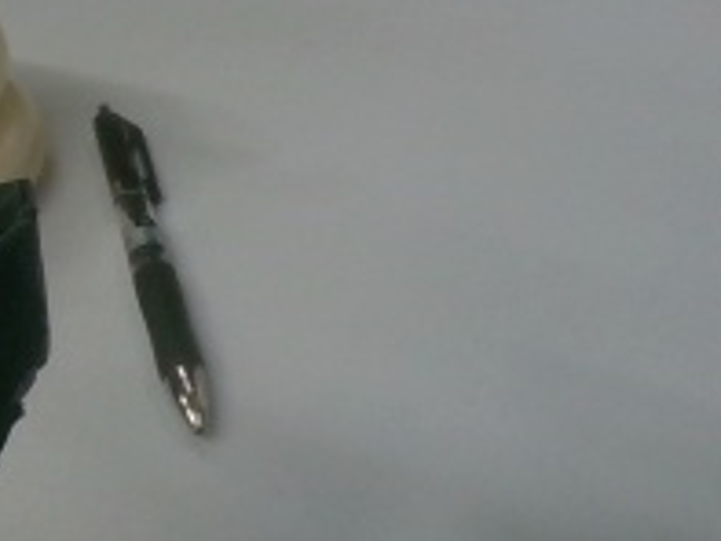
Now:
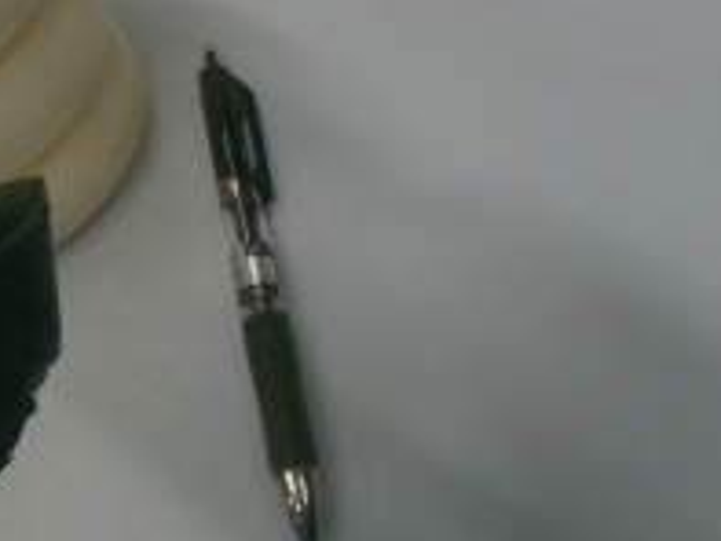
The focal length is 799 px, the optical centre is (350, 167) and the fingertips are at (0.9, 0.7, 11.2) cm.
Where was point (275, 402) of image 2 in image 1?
[161, 321]
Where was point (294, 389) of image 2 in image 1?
[180, 313]
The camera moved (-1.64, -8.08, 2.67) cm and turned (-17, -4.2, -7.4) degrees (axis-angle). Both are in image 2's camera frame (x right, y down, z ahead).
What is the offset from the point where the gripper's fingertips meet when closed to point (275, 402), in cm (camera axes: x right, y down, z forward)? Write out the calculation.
In image 1: (161, 321)
Lens distortion: small
With the camera's turn undone = (161, 321) rotated by (17, 4.2, 7.4) degrees = (221, 60)
Disparity in y = 60 − 402 = -342 px
Pixels from centre = 60 − 167 = -107 px
Depth = (focal length × move down − pixels from centre × move ahead) / disparity = (799 × (-8.08) − (-107) × 2.67) / (-342) = (-6455.92 − (-285.69)) / (-342) = -6170.23 / (-342) = 18.0 cm
Right of the camera = (x − centre x) × depth / focal length = (275 − 350) × 18.0 / 799 = -1.7 cm
Down from the camera = (y − centre y) × depth / focal length = (402 − 167) × 18.0 / 799 = 5.3 cm
From the fingertips = (right, down, depth) − fingertips = (-1.7, 5.3, 18.0) − (0.9, 0.7, 11.2) = (-2.6, 4.6, 6.8) cm
Between the fingers? no
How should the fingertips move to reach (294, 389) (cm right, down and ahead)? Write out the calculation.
In image 1: (180, 313)
Lens distortion: small
With the camera's turn undone = (180, 313) rotated by (17, 4.2, 7.4) degrees = (240, 55)
Disparity in y = 55 − 389 = -334 px
Pixels from centre = 55 − 167 = -112 px
Depth = (focal length × move down − pixels from centre × move ahead) / disparity = (799 × (-8.08) − (-112) × 2.67) / (-334) = (-6455.92 − (-299.04)) / (-334) = -6156.88 / (-334) = 18.4 cm
Right of the camera = (x − centre x) × depth / focal length = (294 − 350) × 18.4 / 799 = -1.3 cm
Down from the camera = (y − centre y) × depth / focal length = (389 − 167) × 18.4 / 799 = 5.1 cm
From the fingertips = (right, down, depth) − fingertips = (-1.3, 5.1, 18.4) − (0.9, 0.7, 11.2) = (-2.2, 4.4, 7.2) cm
Between the fingers? no
